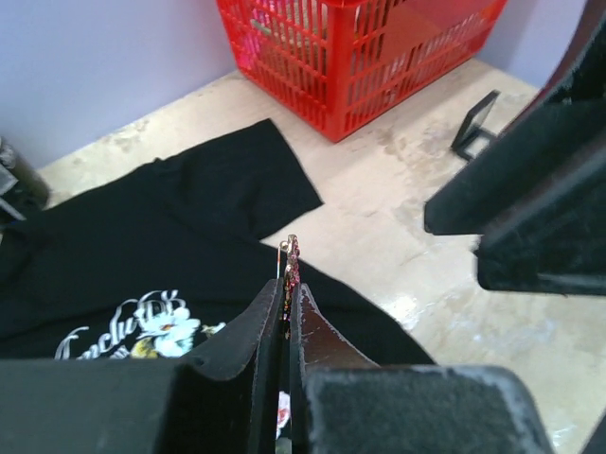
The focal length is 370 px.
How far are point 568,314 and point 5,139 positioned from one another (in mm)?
690

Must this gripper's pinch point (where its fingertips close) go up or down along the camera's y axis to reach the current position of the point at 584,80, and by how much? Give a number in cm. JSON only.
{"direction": "up", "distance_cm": 7.8}

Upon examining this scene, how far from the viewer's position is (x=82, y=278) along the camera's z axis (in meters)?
0.426

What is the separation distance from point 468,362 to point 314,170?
1.012ft

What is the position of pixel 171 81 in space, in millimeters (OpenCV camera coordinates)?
(-226, -244, 602)

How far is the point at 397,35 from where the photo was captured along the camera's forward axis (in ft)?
1.498

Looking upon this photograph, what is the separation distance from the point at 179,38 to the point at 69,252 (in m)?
0.359

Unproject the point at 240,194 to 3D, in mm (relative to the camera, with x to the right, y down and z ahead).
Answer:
(-91, -47, 492)

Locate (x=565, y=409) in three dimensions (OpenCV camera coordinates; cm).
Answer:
(24.6, 17.2, 35.0)

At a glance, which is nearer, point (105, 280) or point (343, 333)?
point (343, 333)

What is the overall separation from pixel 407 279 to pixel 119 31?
51.2cm

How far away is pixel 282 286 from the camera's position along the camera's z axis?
0.136 m

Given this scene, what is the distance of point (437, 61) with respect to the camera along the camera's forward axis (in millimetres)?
590

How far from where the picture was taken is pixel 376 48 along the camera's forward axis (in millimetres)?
444

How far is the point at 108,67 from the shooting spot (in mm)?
526

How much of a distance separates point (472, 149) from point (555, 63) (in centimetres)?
26.8

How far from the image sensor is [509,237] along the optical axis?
0.252 ft

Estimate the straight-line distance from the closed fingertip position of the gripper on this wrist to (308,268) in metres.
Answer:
0.282

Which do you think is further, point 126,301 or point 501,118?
point 501,118

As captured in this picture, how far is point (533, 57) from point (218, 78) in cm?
56.5

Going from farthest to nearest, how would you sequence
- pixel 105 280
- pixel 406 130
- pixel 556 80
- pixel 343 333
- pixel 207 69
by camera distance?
pixel 207 69 → pixel 406 130 → pixel 105 280 → pixel 343 333 → pixel 556 80

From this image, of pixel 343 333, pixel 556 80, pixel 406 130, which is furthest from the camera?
pixel 406 130

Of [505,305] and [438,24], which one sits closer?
[505,305]

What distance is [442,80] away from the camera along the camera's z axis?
2.101 feet

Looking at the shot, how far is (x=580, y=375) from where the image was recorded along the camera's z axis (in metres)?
0.367

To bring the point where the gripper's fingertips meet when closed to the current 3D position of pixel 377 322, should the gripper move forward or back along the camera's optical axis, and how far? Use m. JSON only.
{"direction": "forward", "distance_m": 0.245}

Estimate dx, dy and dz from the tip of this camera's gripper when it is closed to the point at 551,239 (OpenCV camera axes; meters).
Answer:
(0.058, -0.022, -0.073)
